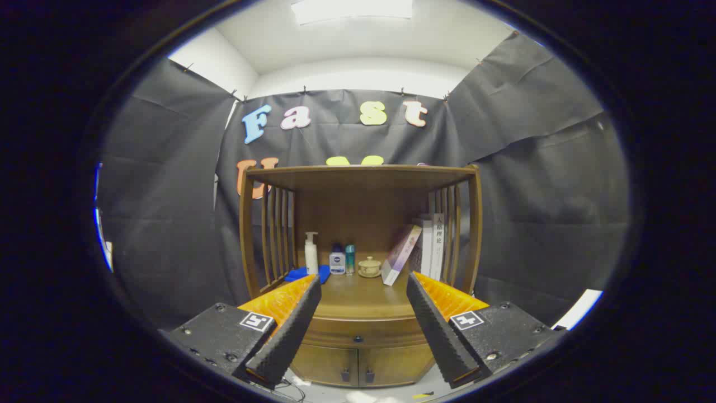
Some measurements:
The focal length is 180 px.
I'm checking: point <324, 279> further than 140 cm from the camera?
no
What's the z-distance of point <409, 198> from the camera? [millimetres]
I'd say 696 mm.
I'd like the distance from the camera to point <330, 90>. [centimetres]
It's roughly 113.6 cm from the lens.
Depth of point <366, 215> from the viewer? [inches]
I'd estimate 27.2 in.
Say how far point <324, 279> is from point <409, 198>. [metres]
roughly 0.470 m
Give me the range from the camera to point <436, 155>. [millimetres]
Point <436, 155> sits about 1147 mm away.
